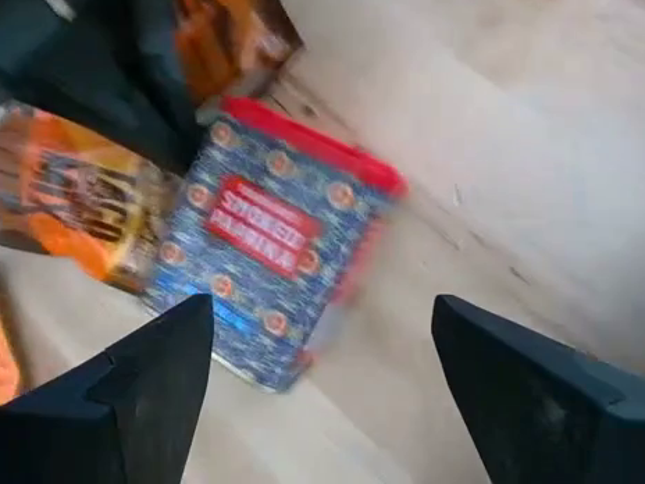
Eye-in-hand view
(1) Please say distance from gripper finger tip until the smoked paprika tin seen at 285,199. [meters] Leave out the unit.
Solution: 0.049
